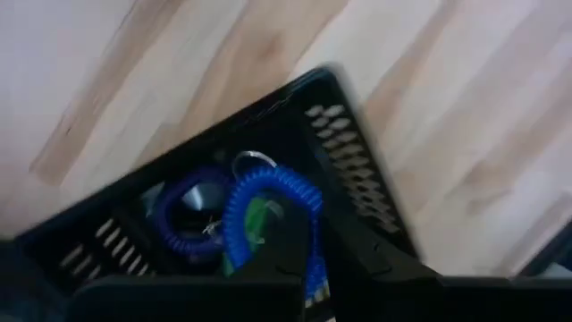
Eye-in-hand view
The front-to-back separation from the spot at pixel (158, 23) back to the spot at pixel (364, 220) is 2.6 cm.
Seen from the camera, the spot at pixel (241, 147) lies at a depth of 17.0 cm.
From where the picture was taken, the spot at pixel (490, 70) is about 18.0 cm away.
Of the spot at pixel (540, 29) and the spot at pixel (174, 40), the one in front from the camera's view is the spot at pixel (174, 40).
